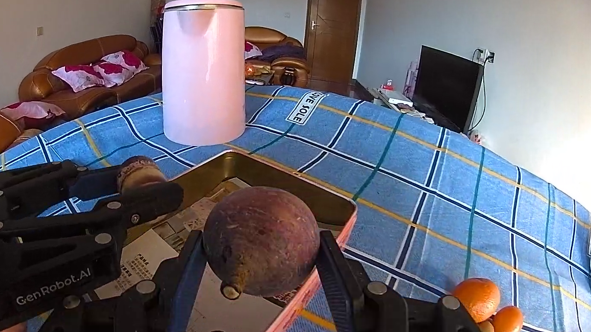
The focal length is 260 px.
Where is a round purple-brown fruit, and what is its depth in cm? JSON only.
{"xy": [263, 242], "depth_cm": 9.2}
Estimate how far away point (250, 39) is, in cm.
343.1
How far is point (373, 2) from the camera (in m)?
3.08
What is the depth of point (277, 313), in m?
0.17
